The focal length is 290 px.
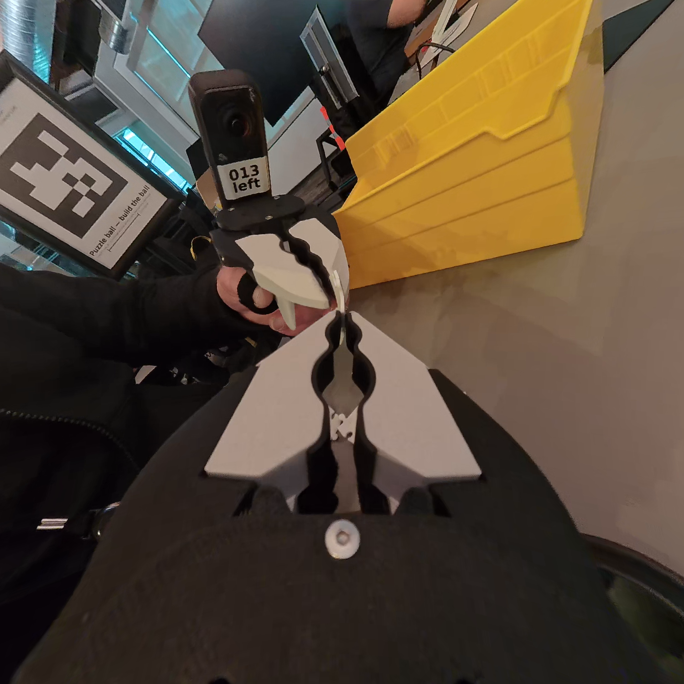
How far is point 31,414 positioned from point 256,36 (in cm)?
397.2

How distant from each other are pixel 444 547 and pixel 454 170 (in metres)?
0.202

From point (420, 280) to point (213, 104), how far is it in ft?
0.691

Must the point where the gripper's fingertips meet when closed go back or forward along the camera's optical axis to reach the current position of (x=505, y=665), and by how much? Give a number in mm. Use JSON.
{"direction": "back", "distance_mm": 115}

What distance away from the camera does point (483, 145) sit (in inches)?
6.41

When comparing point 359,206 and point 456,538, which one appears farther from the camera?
point 359,206

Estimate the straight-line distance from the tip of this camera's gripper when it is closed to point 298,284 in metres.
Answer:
0.036

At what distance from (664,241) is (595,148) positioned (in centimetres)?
11.4

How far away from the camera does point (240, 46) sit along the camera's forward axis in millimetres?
2834

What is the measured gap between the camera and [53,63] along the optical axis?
11.550 ft

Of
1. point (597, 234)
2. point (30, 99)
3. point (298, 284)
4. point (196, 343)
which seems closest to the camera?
point (298, 284)

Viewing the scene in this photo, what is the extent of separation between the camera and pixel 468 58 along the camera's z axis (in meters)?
0.282

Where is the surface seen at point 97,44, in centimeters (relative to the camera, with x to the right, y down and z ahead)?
(-321.2, -390.4, 376.9)

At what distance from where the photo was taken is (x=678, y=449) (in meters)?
0.116

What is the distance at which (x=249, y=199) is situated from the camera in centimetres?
24.8

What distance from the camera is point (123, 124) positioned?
4502 millimetres

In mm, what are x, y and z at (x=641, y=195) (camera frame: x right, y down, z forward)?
(194, -95, 186)

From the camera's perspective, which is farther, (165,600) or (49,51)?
(49,51)

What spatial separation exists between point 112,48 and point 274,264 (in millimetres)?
5783

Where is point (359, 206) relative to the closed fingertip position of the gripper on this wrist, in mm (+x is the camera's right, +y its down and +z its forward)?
(14, -95, 81)

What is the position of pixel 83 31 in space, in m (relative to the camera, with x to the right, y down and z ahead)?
(-3.251, -3.910, 3.614)

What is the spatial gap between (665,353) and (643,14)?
413 mm

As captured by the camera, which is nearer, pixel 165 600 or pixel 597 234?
pixel 165 600

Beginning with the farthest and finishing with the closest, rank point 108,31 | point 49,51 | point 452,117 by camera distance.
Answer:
1. point 108,31
2. point 49,51
3. point 452,117

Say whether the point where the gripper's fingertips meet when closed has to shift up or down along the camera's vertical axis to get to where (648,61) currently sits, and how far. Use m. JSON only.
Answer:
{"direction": "up", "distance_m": 0.231}

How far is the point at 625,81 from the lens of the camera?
25.6cm

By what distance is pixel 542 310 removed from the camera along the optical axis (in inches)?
7.33
